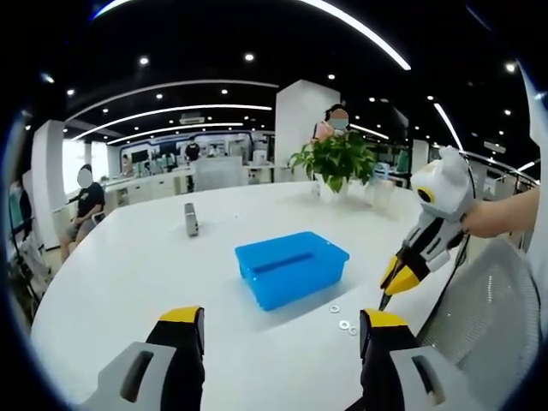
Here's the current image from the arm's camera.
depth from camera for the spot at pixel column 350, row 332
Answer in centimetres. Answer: 20.0
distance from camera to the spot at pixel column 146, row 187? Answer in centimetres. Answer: 194.4
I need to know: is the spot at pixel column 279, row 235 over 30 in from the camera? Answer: no
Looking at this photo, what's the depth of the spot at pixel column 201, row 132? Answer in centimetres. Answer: 412.2
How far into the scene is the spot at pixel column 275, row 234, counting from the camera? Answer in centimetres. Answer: 49.1
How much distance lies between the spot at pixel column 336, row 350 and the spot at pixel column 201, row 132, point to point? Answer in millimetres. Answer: 5266
